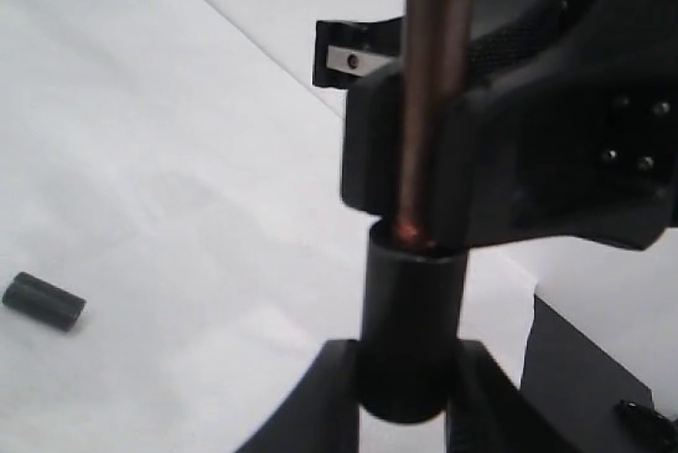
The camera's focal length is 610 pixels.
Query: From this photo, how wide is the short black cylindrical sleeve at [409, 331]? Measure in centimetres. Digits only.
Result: 1.6
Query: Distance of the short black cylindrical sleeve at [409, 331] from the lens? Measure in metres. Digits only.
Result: 0.100
